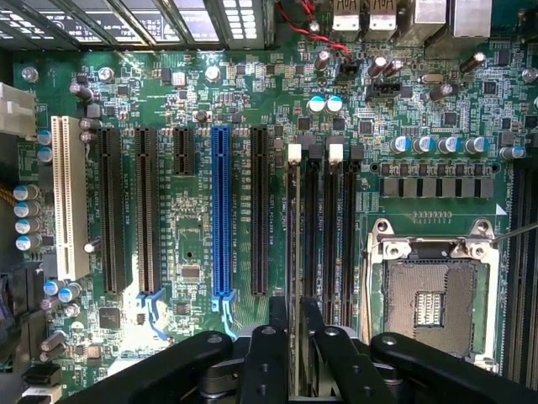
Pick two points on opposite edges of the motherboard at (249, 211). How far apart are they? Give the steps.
Real size ≈ 26.3 cm
Edges: (39, 223), (511, 197)
Apparent size = √((511 − 39)² + (223 − 197)²) = 473 px
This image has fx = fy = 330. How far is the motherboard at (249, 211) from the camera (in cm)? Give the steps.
Depth = focal length × real size / apparent size = 330 × 26.3 / 473 = 18.3 cm
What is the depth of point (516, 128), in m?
0.177
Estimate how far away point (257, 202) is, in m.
0.178
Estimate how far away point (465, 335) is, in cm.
18.6
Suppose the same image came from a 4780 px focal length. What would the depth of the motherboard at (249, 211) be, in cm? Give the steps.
Depth = focal length × real size / apparent size = 4780 × 26.3 / 473 = 265.8 cm
